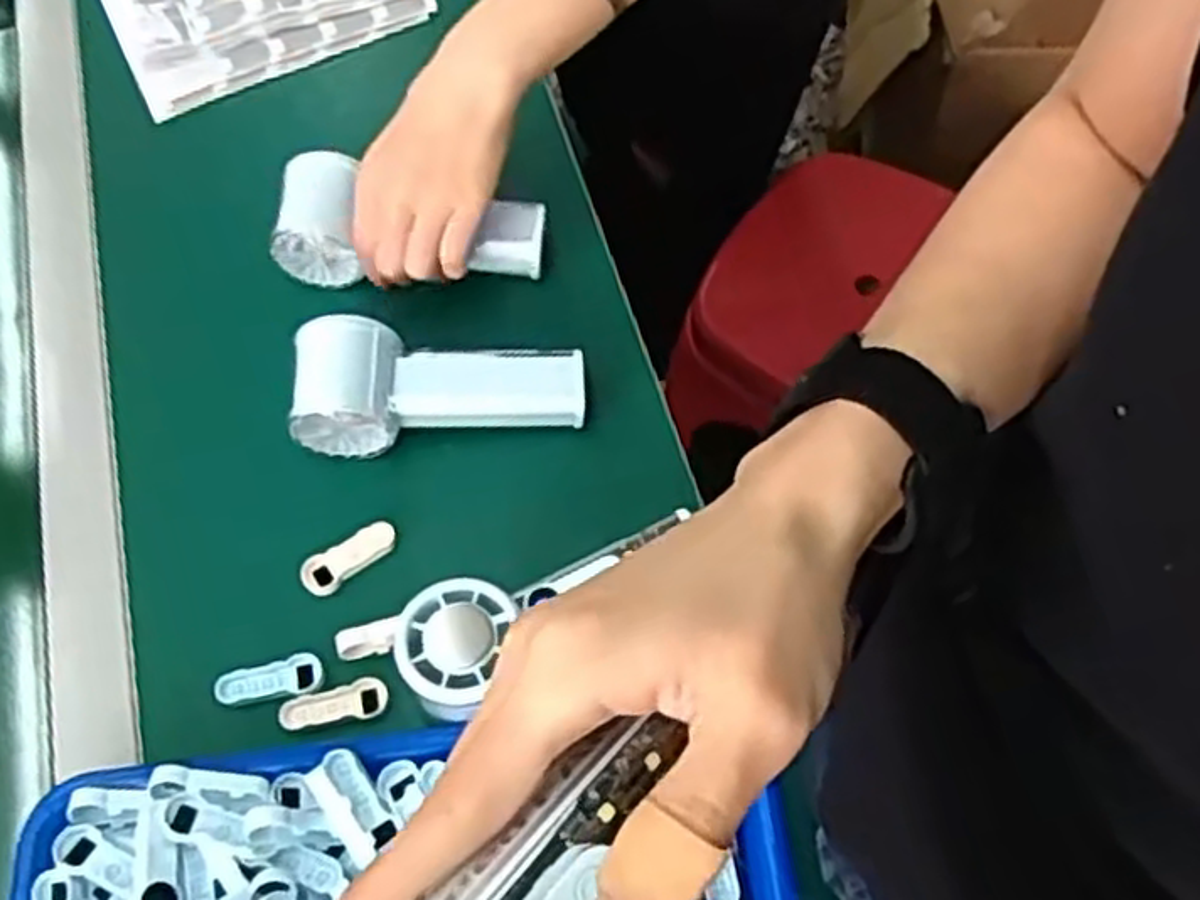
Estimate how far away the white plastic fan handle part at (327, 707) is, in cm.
52.9
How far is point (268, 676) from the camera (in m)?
0.533
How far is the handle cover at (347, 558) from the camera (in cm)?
56.5
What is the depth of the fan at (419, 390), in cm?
59.0
